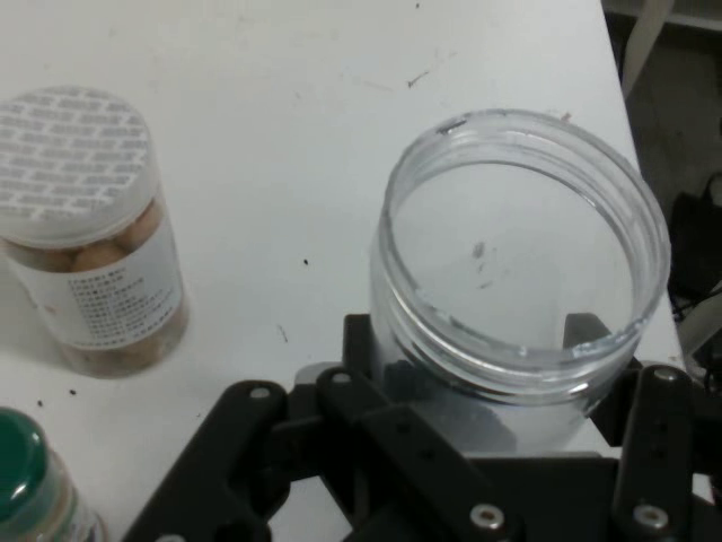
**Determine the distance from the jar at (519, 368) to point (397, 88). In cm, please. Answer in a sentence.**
The Euclidean distance from the jar at (519, 368) to point (397, 88) measures 33.4 centimetres.

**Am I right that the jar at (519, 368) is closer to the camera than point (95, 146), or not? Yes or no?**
Yes.

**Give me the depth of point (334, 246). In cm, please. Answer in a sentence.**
The range from the camera to point (334, 246) is 37.4 centimetres.

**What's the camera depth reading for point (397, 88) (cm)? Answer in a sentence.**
Looking through the camera, point (397, 88) is about 44.7 centimetres away.

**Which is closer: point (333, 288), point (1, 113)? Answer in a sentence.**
Between point (333, 288) and point (1, 113), the one that comes first in depth is point (1, 113).

